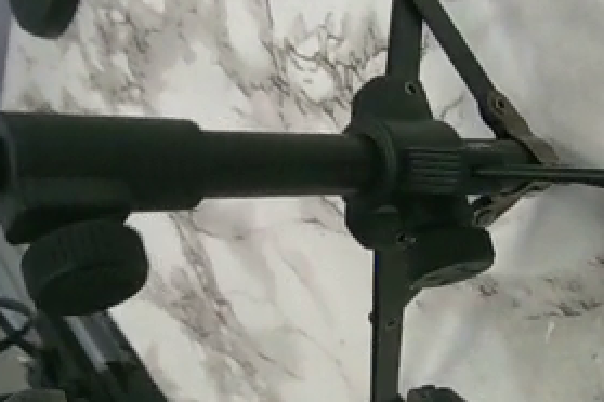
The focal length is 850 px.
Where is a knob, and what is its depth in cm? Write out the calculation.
Pixel: (81, 269)
Opposite edges: (25, 283), (144, 253)
Size in pixels = √((144 - 25)² + (283 - 253)²) = 123 px
Real size ≈ 2.1 cm
Distance from the camera = focal length × real size / size in pixels = 850 × 2.1 / 123 = 14.5 cm
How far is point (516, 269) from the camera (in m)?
0.254
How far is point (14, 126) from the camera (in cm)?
14.9
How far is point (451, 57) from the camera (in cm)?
23.5
